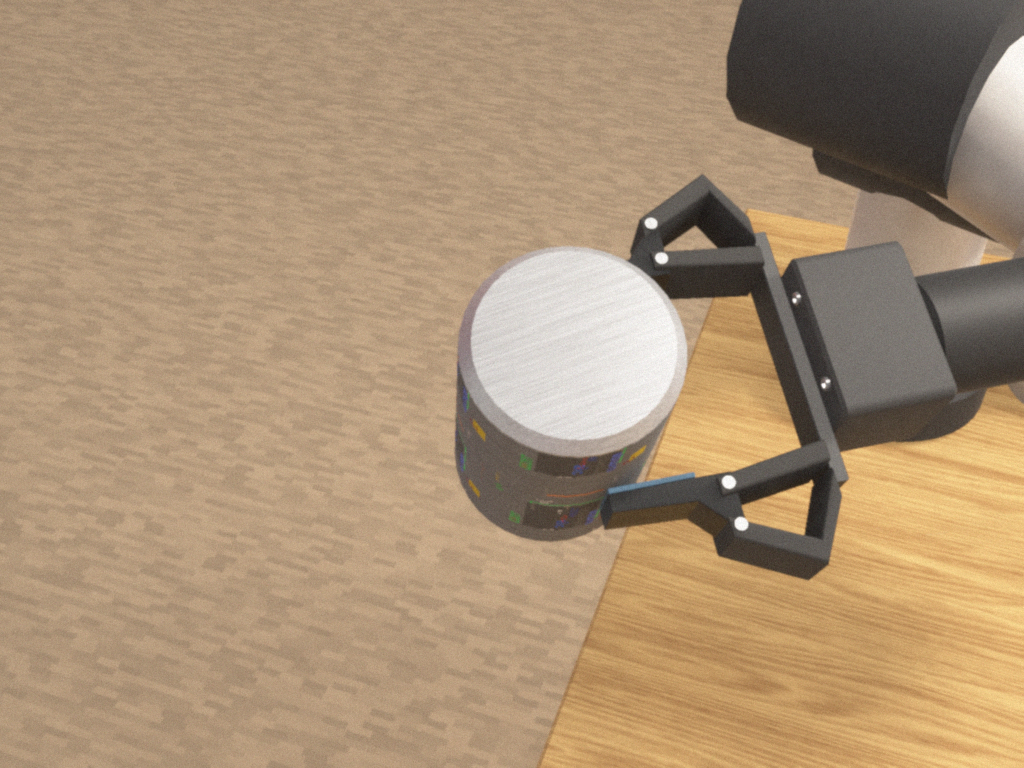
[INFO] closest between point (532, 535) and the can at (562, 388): the can at (562, 388)
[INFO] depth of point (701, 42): 308.6 cm
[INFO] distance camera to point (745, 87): 51.4 cm
